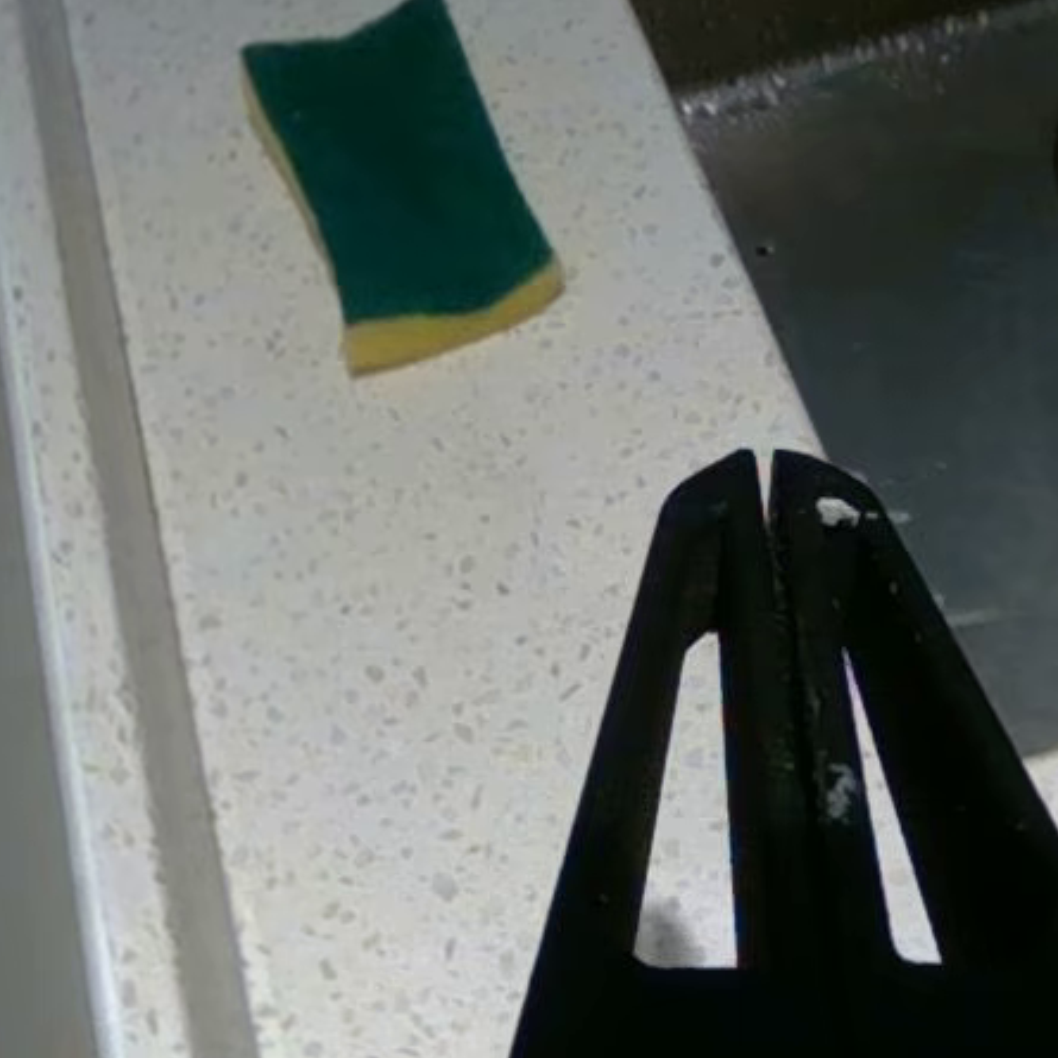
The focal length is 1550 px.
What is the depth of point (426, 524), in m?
0.36
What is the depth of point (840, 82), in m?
0.71
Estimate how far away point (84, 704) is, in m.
0.30
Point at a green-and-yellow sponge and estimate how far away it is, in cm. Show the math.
Location: (400, 177)
Edges: (306, 215), (499, 143)
Span in the image = √((499 − 306)² + (215 − 143)²) = 206 px
Real span ≈ 5.1 cm
Depth = focal length × real span ÷ span in the image = 1550 × 5.1 ÷ 206 = 38.4 cm
